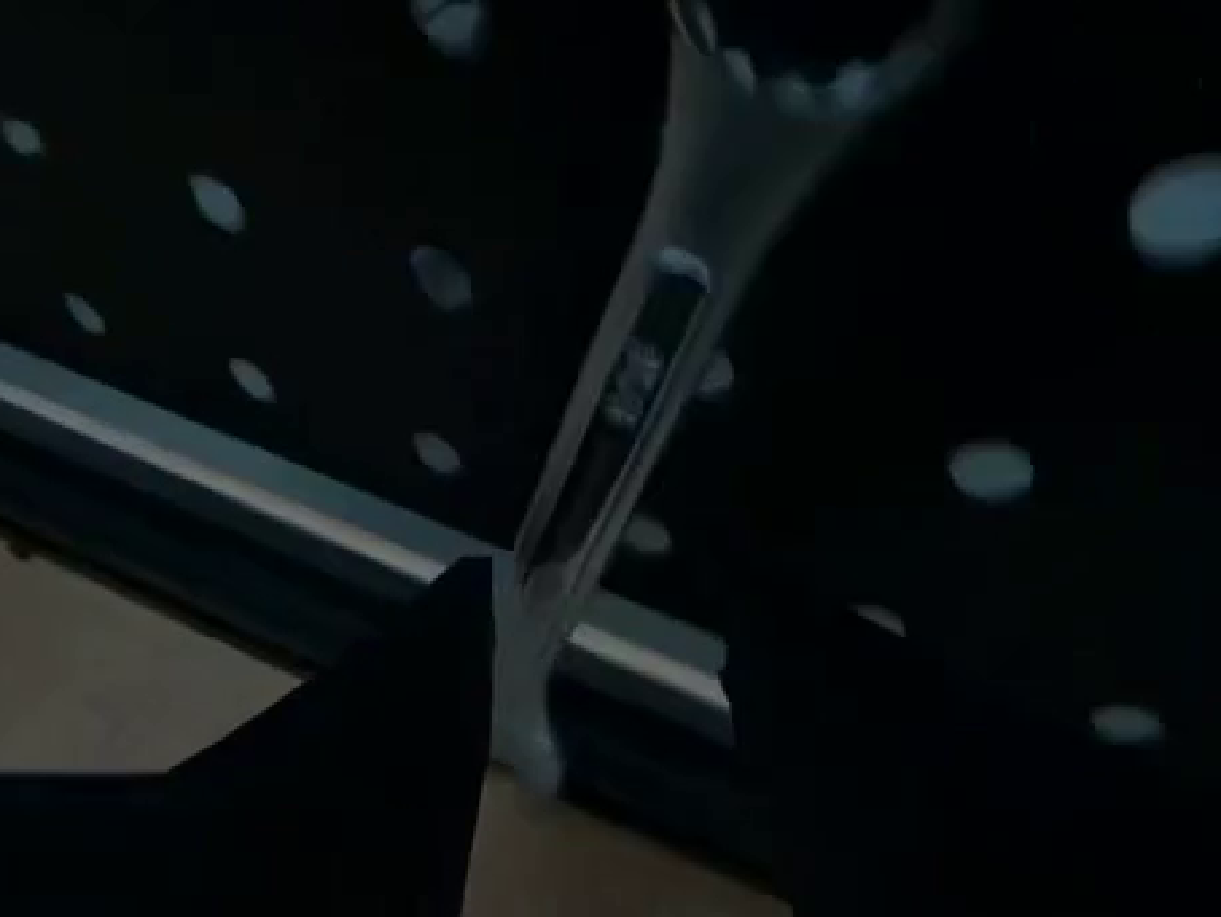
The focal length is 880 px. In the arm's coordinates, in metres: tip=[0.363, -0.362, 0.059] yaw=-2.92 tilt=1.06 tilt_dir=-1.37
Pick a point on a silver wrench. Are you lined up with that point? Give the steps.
Silver wrench: at (625, 410)
Spot straight below the gripper: (574, 735)
Error right in the image ≈ 0.002 m
Error up in the image ≈ 0.017 m
Image right, in the arm's axes = (cos(yaw), sin(yaw)) = (cos(-2.92), sin(-2.92)) = (-0.976, -0.220)
Image up, in the arm's axes = (-sin(yaw), cos(yaw)) = (0.220, -0.976)
Move = error right · image right + error up · image up = 0.002 · (-0.976, -0.220) + 0.017 · (0.220, -0.976) = (0.002, -0.017) m
Target = tip + move = (0.363, -0.362) + (0.002, -0.017) = (0.365, -0.379) m
Length of the move = √(0.002² + (-0.017)²) = 0.017 m
Lined up (within 0.02 m)? 0.017 < 0.02, so yes
